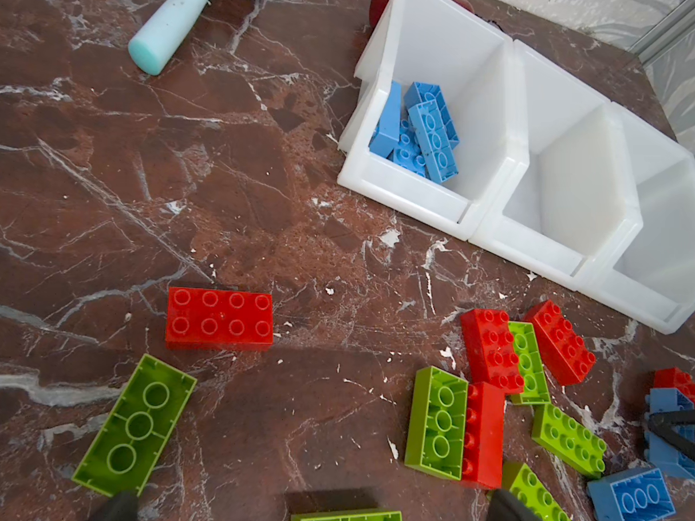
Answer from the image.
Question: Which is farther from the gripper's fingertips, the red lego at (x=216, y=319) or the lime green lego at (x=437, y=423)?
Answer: lime green lego

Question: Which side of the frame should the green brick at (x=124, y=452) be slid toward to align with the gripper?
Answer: right

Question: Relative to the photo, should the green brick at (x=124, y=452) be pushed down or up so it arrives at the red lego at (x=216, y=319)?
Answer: up

